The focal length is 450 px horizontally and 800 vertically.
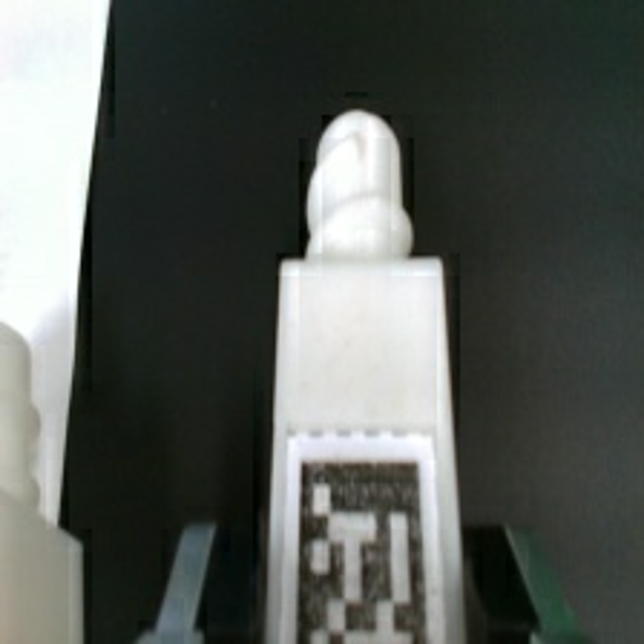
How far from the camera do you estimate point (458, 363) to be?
10.9 cm

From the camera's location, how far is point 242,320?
0.115m

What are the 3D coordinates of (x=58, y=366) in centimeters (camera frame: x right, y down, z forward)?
(-6.6, 0.7, 11.3)

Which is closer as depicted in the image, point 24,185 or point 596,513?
point 596,513

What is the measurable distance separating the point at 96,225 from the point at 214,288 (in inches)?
1.41

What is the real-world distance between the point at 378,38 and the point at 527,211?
0.052 m

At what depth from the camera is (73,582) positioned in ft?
0.309

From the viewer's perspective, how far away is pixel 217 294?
0.384 feet

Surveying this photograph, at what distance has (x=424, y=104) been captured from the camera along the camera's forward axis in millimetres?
130

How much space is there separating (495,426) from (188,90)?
0.330 feet

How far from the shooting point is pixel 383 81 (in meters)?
0.132

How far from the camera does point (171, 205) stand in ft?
0.410

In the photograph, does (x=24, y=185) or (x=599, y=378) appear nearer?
(x=599, y=378)

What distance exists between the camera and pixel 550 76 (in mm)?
130

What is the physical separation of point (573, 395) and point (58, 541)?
0.113m

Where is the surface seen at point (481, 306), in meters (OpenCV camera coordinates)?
(0.038, -0.001, 0.112)

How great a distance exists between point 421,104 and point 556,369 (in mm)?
54

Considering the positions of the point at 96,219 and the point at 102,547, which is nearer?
the point at 102,547

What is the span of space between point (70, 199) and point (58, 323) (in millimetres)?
22

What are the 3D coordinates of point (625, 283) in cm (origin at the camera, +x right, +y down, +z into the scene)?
(7.4, -0.5, 11.2)

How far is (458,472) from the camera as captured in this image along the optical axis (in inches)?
4.01
